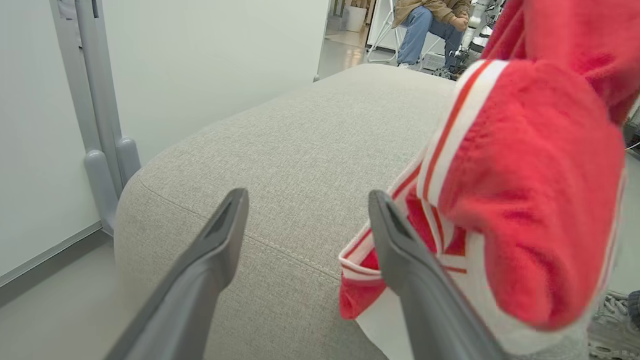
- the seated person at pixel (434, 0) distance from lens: 227 centimeters
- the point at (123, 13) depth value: 49 centimeters
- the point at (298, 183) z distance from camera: 34 centimeters
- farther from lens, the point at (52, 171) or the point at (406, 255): the point at (52, 171)
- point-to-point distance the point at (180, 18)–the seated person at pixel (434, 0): 226 centimeters
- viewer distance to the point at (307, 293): 27 centimeters
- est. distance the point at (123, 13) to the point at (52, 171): 30 centimeters
